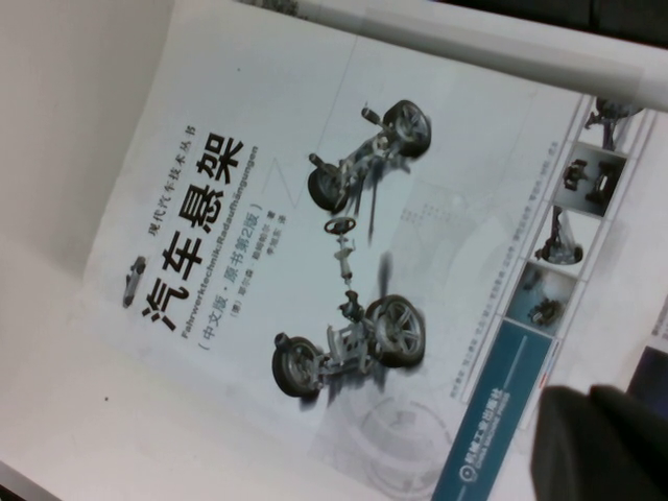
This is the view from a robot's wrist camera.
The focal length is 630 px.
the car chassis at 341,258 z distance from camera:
297 mm
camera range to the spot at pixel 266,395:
308 mm
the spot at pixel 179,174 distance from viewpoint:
332 mm
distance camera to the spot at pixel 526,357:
267 mm
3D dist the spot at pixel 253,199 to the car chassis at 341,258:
56 mm
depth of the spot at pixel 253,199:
315 mm
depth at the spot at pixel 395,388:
286 mm
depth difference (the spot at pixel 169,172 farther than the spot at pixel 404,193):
46 mm
